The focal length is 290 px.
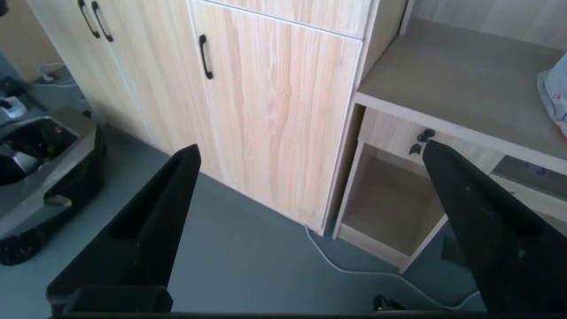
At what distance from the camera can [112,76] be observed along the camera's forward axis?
104.2 centimetres

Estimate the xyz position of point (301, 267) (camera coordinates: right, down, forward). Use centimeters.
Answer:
(7.0, 35.5, 101.4)

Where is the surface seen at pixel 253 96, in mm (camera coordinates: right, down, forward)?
(-72, -178, 746)

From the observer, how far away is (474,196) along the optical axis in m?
0.096

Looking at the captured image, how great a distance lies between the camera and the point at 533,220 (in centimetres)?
8.3

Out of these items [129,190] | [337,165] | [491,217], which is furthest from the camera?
[129,190]

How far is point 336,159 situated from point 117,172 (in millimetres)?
1013

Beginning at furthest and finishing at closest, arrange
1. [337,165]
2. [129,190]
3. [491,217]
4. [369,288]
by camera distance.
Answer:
[129,190]
[369,288]
[337,165]
[491,217]

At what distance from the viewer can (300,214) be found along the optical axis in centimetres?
101.5

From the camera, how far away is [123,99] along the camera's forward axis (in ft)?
3.663

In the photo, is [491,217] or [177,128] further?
[177,128]

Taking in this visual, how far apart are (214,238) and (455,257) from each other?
0.861 m

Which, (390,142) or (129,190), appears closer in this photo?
(390,142)

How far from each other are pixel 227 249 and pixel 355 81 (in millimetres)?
752

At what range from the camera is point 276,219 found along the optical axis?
3.688ft

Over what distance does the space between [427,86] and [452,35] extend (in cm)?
25.6

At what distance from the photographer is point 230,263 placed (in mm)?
1026

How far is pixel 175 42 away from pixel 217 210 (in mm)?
637

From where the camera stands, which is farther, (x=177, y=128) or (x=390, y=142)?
(x=177, y=128)

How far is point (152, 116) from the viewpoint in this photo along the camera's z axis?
1085mm

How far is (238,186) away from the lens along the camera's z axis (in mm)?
1096

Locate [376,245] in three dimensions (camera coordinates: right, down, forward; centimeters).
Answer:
(32.3, 27.3, 98.4)

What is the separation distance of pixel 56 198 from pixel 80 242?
185mm
